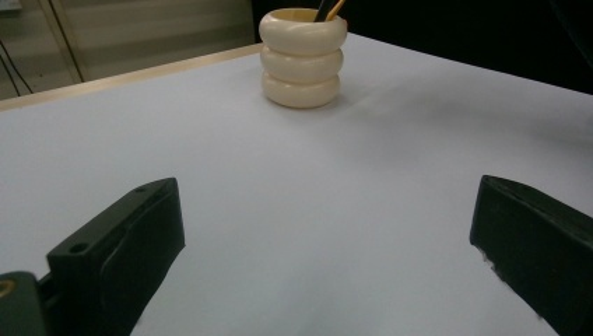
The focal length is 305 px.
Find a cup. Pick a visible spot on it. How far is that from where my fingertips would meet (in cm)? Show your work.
Where the fingertips would meet: at (321, 188), depth ≈ 11.4 cm
Cup: at (304, 59), depth ≈ 33.9 cm
Ahead = object depth − fingertip depth = 33.9 − 11.4 = 22.5 cm
Right of the fingertips ≈ -0.1 cm
Down from the fingertips ≈ -12.9 cm
Straight-line distance = √(ahead² + right² + down²) = √(22.5² + (-0.1)² + (-12.9)²) = 25.9 cm
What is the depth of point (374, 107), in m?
0.39
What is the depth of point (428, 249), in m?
0.21
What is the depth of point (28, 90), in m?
1.19
